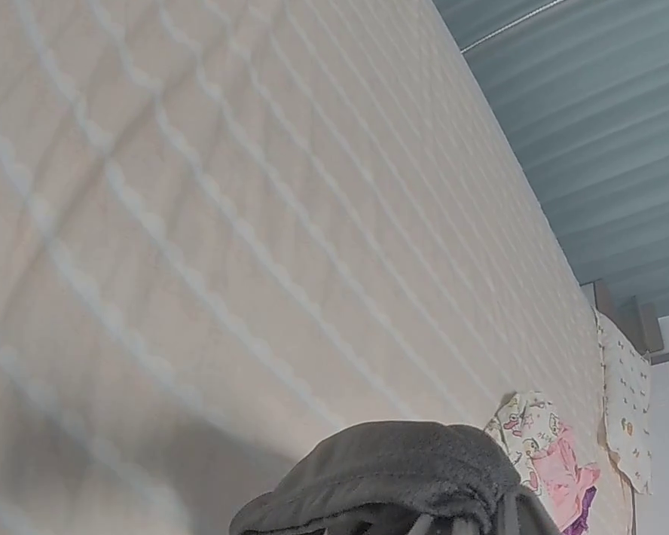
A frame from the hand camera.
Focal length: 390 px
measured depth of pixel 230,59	46 cm
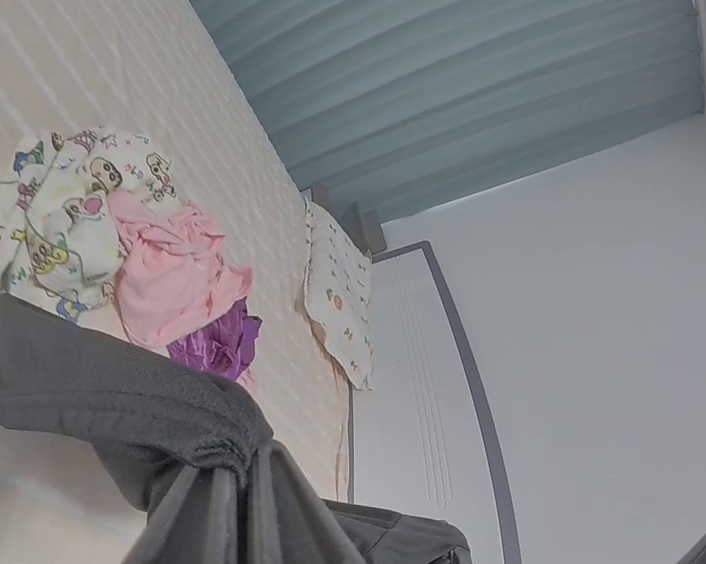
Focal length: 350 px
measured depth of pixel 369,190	186 cm
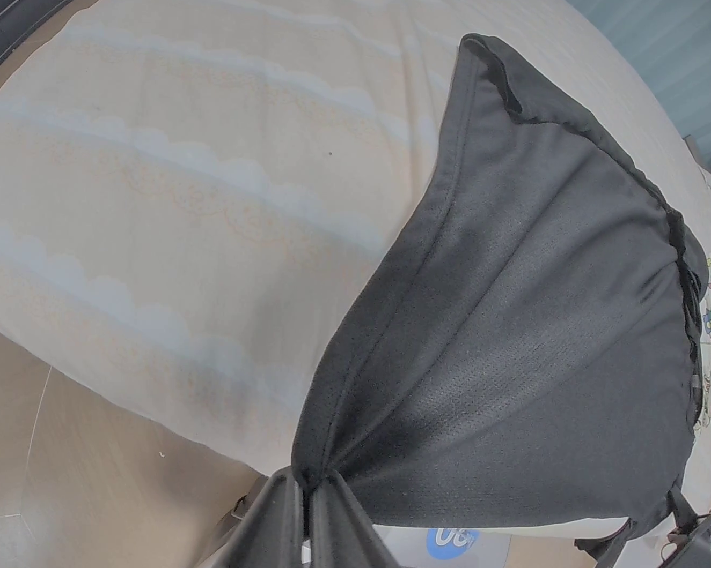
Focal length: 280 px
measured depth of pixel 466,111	17 cm
